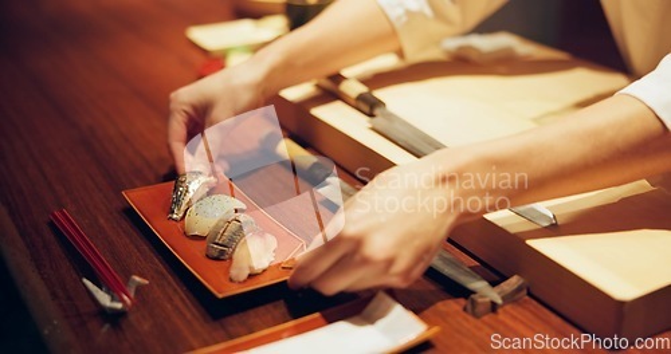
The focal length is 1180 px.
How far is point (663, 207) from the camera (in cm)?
122.2
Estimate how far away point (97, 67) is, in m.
1.78
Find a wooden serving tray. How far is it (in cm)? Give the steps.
Location: (196, 247)
Edge pixels: (122, 192), (289, 274)
Size in pixels = sqrt((289 - 122)**2 + (274 - 192)**2) = 186 px
Physical size ~ 18.8 cm
Depth = focal length * physical size / size in pixels = 1180 * 18.8 / 186 = 119.3 cm
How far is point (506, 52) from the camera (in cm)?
165.0
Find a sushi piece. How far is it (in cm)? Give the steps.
Location: (210, 213)
Edge pixels: (184, 227), (238, 200)
Size in pixels = sqrt((238 - 184)**2 + (227 - 200)**2) = 60 px
Physical size ~ 6.2 cm
Depth = focal length * physical size / size in pixels = 1180 * 6.2 / 60 = 121.9 cm
